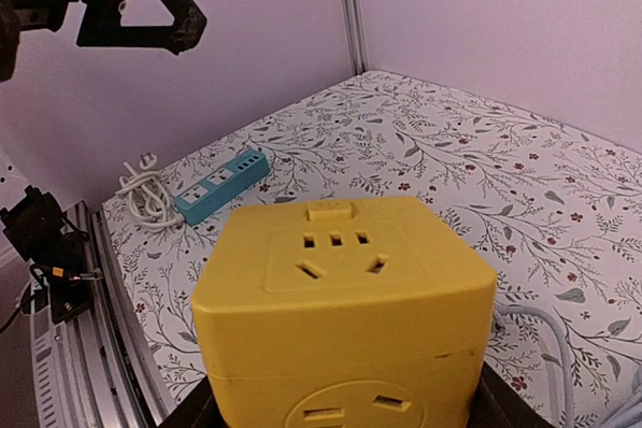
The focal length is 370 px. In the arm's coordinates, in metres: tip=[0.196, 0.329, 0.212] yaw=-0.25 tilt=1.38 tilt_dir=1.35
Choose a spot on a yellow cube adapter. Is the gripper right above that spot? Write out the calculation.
Yellow cube adapter: at (342, 312)
Where the gripper would land: (349, 376)
Offset right in the picture: about 0.005 m
Offset up in the picture: about -0.009 m (as if seen from straight overhead; perspective puts the point's pixel above the landing spot)
Picture right, in the arm's axes = (cos(yaw), sin(yaw)) = (cos(-0.25), sin(-0.25)) = (0.969, -0.247)
Picture up, in the arm's axes = (-sin(yaw), cos(yaw)) = (0.247, 0.969)
Move = offset right * picture right + offset up * picture up = 0.005 * (0.969, -0.247) + (-0.009) * (0.247, 0.969) = (0.003, -0.010) m
New position = tip + move = (0.196, 0.329) + (0.003, -0.010) = (0.199, 0.319) m
Length of the move = sqrt(0.003^2 + (-0.010)^2) = 0.010 m
Lined up (within 0.02 m)? 0.010 < 0.02, so yes
